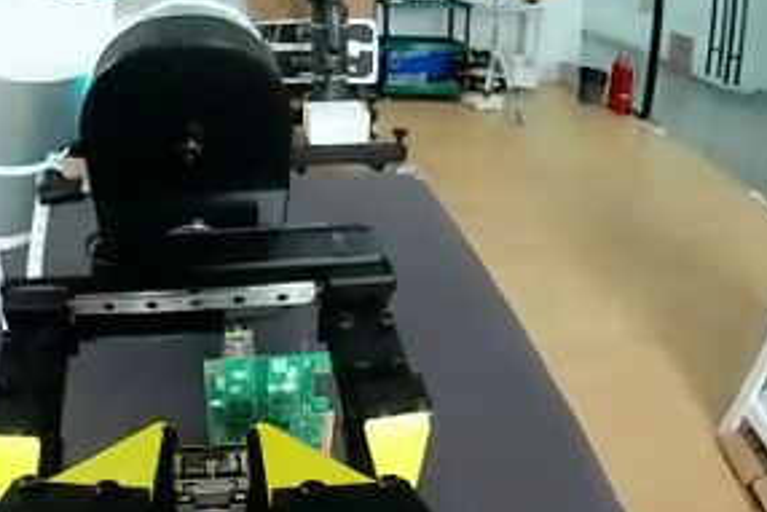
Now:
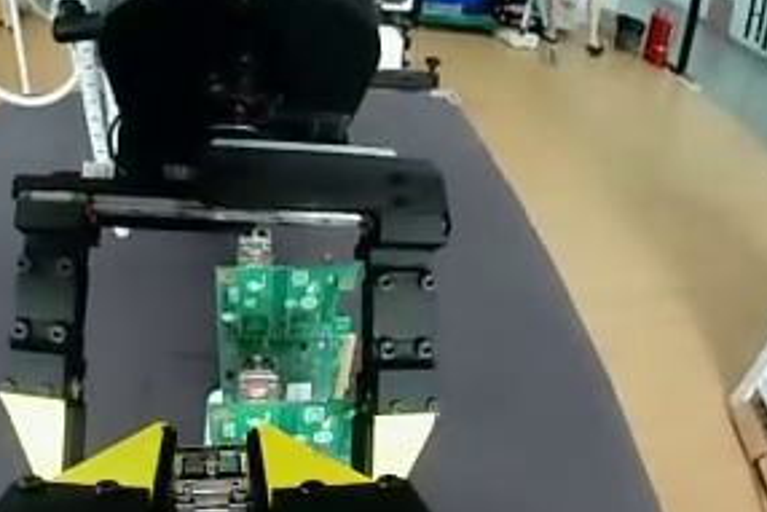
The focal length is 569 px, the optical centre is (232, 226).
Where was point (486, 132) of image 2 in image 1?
[456, 198]
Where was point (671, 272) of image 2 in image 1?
[649, 315]
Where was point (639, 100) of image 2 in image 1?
[606, 149]
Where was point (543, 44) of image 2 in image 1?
[507, 104]
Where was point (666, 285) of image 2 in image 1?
[644, 329]
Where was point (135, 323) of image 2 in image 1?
[124, 408]
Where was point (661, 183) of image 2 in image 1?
[632, 230]
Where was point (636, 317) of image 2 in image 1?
[617, 364]
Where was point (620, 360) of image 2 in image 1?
[604, 408]
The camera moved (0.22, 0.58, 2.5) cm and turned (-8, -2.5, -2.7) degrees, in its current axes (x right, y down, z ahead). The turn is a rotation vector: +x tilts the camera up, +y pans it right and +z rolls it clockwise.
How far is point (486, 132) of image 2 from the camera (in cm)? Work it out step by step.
Same point in image 1: (456, 198)
Lens distortion: too large to triangulate
Estimated depth ≈ 229.5 cm
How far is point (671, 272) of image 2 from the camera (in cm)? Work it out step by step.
Same point in image 1: (649, 315)
Lens distortion: too large to triangulate
Estimated depth ≈ 148.1 cm
